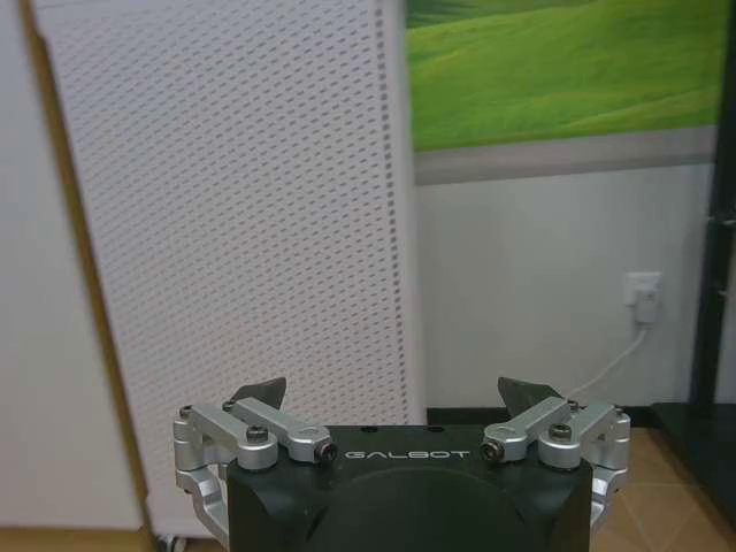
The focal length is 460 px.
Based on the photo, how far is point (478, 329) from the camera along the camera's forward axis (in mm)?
1235

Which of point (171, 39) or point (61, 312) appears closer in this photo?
point (171, 39)

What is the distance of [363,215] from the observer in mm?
701

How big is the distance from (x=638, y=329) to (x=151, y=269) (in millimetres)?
1158

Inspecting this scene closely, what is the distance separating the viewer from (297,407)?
2.634 ft

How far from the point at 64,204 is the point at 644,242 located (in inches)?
49.27

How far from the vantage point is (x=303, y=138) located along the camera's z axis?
2.241 ft

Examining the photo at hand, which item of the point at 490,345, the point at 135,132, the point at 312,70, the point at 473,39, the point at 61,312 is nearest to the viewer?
the point at 312,70

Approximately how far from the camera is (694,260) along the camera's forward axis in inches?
43.72

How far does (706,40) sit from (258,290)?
110.2 cm

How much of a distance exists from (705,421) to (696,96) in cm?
76.8

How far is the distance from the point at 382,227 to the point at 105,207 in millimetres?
471

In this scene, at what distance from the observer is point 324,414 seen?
799mm

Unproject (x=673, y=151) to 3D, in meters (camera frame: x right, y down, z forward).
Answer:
(0.716, -0.308, 1.054)

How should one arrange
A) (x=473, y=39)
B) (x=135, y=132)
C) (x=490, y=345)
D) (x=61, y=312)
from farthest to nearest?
1. (x=490, y=345)
2. (x=473, y=39)
3. (x=61, y=312)
4. (x=135, y=132)

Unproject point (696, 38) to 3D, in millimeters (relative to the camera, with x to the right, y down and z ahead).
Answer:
(722, -538, 991)

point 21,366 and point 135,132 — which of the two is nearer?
point 135,132

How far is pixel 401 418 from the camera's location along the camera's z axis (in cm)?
78.1

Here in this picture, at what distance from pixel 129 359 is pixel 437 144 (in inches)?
32.90

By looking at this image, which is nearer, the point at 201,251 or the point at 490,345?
the point at 201,251

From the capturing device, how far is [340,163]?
685mm

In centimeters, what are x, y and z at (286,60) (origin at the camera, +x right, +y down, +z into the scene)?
(-12.0, -32.4, 65.8)

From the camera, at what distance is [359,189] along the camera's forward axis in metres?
0.69
